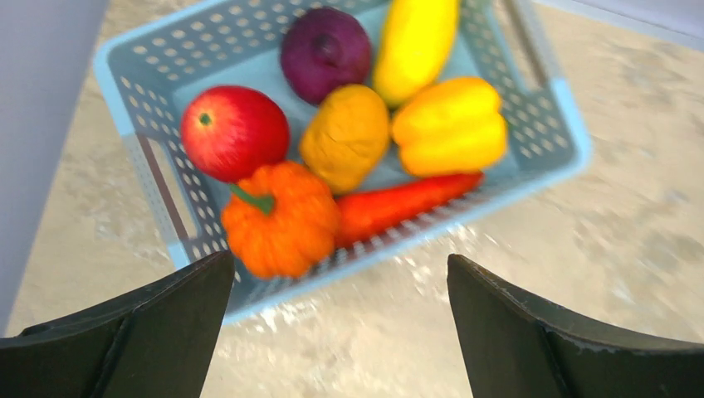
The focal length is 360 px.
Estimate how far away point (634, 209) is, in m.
0.333
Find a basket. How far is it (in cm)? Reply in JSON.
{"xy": [208, 46], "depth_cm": 28.4}
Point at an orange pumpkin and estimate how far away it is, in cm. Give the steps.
Pixel: (280, 211)
Opposite edges: (252, 176), (310, 267)
Size in the image = sqrt((310 - 252)**2 + (267 - 176)**2) = 108 px
Actual size ~ 7.6 cm
Distance from the camera = focal length * actual size / size in the image = 360 * 7.6 / 108 = 25.3 cm
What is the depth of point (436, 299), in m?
0.328
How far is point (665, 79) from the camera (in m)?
0.336
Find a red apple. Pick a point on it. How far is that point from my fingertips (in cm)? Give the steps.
Where the fingertips would meet: at (338, 259), depth ~ 14.8 cm
Red apple: at (236, 134), depth ~ 24.8 cm
Ahead = object depth - fingertip depth = 24.8 - 14.8 = 10.0 cm
Right of the fingertips ~ -7.6 cm
Down from the fingertips ~ -7.0 cm
Total distance = sqrt(ahead**2 + right**2 + down**2) = sqrt(10.0**2 + (-7.6)**2 + (-7.0)**2) = 14.4 cm
